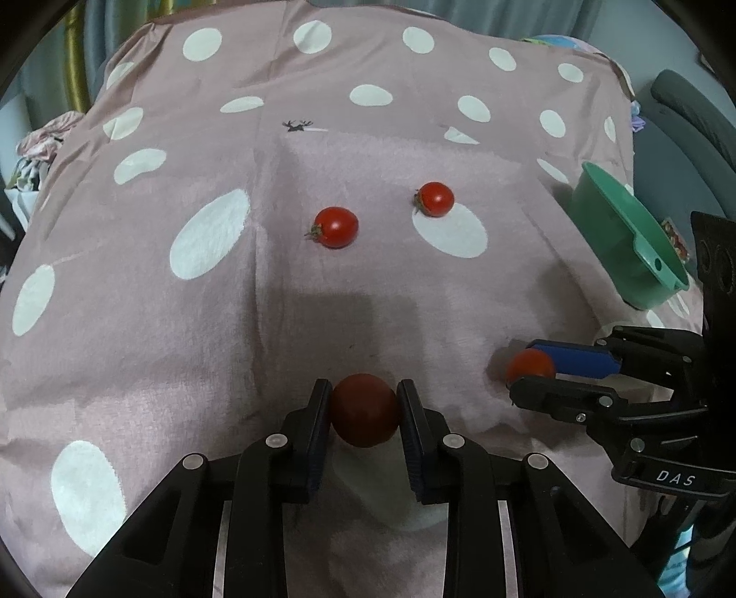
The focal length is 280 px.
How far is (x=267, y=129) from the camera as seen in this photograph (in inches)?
10.55

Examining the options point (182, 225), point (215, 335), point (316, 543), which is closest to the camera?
point (316, 543)

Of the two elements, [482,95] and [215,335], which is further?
[482,95]

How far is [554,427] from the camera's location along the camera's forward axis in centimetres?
13.3

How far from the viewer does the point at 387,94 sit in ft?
1.18

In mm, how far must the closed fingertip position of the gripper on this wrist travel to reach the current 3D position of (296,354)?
40

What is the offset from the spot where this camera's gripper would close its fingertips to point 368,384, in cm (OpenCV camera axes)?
(0.1, -0.7, -2.3)

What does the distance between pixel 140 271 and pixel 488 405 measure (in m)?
0.24

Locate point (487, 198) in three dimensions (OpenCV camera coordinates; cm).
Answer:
(12.1, -11.4, 24.6)

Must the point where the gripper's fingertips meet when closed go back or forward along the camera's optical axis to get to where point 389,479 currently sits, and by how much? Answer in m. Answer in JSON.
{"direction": "back", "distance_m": 0.034}

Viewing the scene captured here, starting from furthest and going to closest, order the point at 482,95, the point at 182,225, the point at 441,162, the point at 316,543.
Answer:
the point at 482,95
the point at 441,162
the point at 182,225
the point at 316,543

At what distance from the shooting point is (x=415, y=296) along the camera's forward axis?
177 mm

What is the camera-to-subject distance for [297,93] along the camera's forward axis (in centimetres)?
34.1

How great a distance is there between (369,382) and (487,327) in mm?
103

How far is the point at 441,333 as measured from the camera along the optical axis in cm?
16.6

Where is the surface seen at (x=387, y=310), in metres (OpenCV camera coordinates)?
(0.013, -0.002, 0.168)

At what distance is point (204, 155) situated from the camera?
225 mm

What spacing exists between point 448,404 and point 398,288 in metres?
0.08

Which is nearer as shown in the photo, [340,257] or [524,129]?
[340,257]

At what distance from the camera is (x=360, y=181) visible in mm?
224

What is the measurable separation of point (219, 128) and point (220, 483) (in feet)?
1.22

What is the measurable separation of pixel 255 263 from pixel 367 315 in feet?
0.23

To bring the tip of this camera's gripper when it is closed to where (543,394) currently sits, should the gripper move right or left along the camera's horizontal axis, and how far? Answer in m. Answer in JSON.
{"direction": "right", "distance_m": 0.081}

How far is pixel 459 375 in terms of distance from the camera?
0.500 feet

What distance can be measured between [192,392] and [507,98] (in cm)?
66.6

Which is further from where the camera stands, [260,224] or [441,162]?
[441,162]

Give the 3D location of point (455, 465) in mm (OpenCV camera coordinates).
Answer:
(25, 43, 69)
